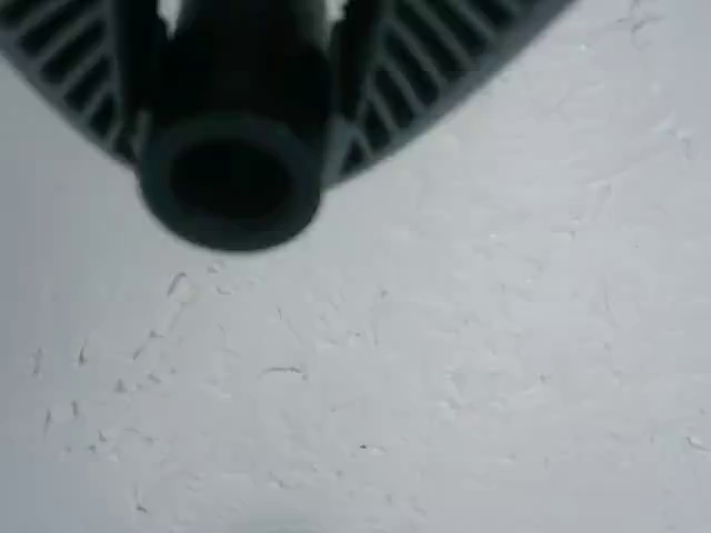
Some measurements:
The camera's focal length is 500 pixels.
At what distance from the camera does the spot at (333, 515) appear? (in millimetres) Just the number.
201
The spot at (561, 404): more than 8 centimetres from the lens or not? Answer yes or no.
Yes
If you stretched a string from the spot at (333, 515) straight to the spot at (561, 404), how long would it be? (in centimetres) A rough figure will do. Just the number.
10
